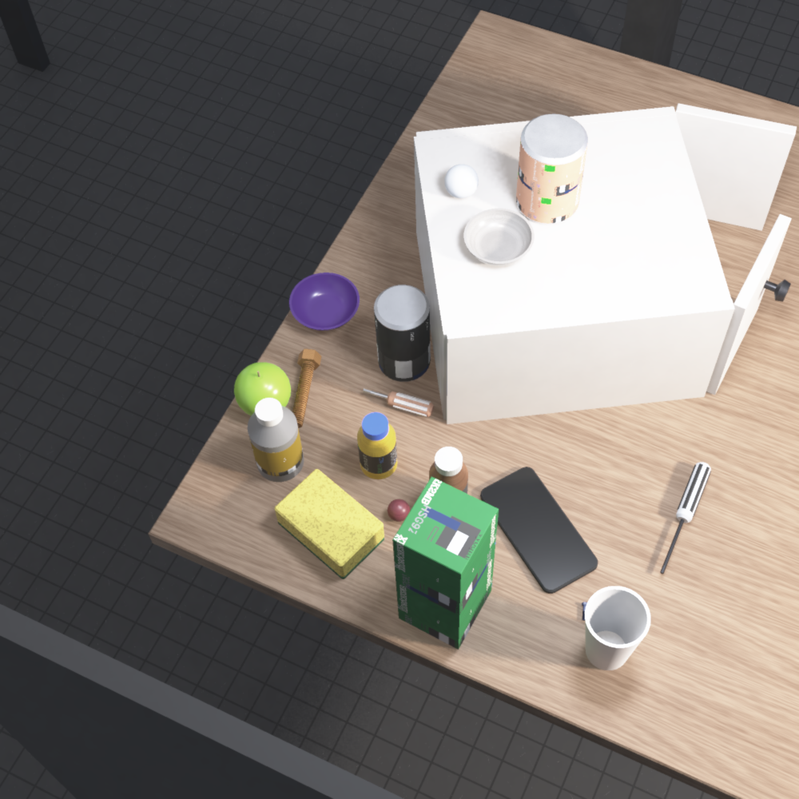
The segment joining the box @ (445, 562) and the bolt @ (308, 367) has a length of 0.43 m.
As for the box @ (445, 562) and the bolt @ (308, 367), the farther away is the bolt.
The camera is separated from the screwdriver @ (689, 502) by 1.45 m.
Along the camera's viewing axis, the point at (632, 194) is 1.47 m out.
From the camera, the point at (149, 41) is more distant than the point at (415, 276) by 1.55 m.
